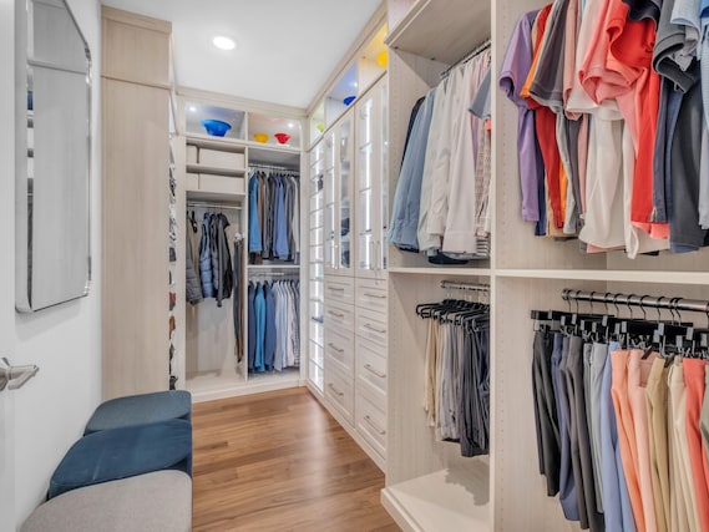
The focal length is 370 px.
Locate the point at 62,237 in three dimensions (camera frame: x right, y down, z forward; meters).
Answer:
(-1.05, -0.10, 1.37)

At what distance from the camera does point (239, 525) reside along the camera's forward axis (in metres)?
1.60

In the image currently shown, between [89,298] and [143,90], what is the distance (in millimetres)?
1221

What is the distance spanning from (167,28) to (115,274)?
1.47 metres

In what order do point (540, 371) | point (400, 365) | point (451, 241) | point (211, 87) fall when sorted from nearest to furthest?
1. point (540, 371)
2. point (451, 241)
3. point (400, 365)
4. point (211, 87)

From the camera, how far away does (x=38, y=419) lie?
3.86 feet

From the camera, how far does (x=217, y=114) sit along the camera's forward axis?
10.9ft

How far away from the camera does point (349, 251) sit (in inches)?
97.0

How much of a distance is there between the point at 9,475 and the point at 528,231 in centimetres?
137

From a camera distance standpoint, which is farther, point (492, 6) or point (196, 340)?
point (196, 340)

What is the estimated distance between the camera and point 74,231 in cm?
150

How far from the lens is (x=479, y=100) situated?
3.82 ft

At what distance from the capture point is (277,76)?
2.78m

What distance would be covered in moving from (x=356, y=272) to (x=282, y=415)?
1.23 metres

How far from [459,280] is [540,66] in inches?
40.3

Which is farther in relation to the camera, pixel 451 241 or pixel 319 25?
pixel 319 25

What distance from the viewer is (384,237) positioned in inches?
79.7

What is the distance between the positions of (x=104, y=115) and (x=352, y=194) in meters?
1.44

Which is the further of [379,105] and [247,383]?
[247,383]

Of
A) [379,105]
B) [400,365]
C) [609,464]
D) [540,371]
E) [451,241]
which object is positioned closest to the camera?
[609,464]

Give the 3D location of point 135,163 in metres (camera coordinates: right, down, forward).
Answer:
(-1.25, -0.58, 2.15)

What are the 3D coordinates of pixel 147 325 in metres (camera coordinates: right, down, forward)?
(-1.20, 0.35, 2.19)

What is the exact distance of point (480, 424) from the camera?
1368 mm
